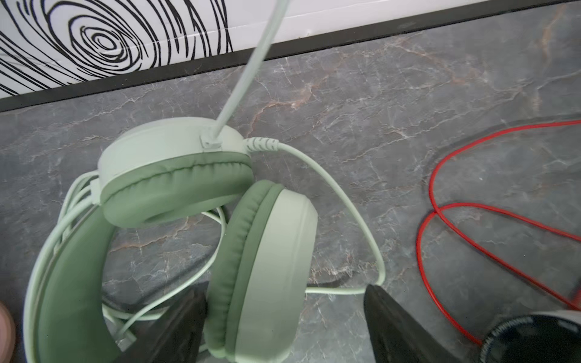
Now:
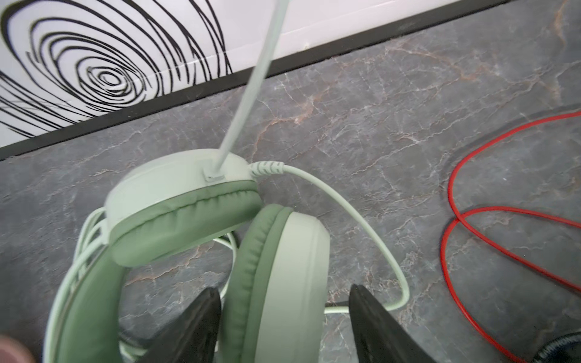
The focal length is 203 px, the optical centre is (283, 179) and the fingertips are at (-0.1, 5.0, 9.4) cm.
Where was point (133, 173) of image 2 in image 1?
[129, 133]
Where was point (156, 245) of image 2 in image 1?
[151, 204]
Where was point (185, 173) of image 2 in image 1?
[183, 137]
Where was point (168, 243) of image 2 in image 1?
[163, 203]
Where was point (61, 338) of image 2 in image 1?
[43, 298]
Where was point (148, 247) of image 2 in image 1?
[141, 205]
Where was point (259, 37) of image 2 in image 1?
[263, 18]
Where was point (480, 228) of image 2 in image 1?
[454, 222]
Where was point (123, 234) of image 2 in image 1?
[117, 191]
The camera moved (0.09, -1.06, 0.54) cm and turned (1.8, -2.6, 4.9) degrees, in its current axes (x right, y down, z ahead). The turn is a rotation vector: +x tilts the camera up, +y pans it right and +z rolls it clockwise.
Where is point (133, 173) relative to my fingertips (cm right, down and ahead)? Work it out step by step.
Same point in image 1: (129, 133)
Lens distortion: small, but non-square pixels can throw off triangulation
Depth ≈ 11.3 cm
Right of the camera = (x - centre x) * depth / focal length = (133 - 283) * 11.3 / 203 = -8.3 cm
Down from the camera = (y - centre y) * depth / focal length = (173 - 179) * 11.3 / 203 = -0.3 cm
Offset = (right, down, depth) - fingertips = (-8.3, -0.3, 11.3) - (-0.1, 5.0, 9.4) = (-8.2, -5.3, 1.9) cm
Would closing now pinch that exact spot? no
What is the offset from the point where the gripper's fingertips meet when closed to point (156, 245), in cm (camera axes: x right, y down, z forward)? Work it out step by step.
Same point in image 1: (151, 204)
Lens distortion: small, but non-square pixels can throw off triangulation
Depth ≈ 10.6 cm
Right of the camera ≈ -6.6 cm
Down from the camera ≈ 3.2 cm
Offset = (right, down, depth) - fingertips = (-6.6, 3.2, 10.6) - (-0.1, 5.0, 9.4) = (-6.5, -1.8, 1.2) cm
Would closing now pinch that exact spot? no
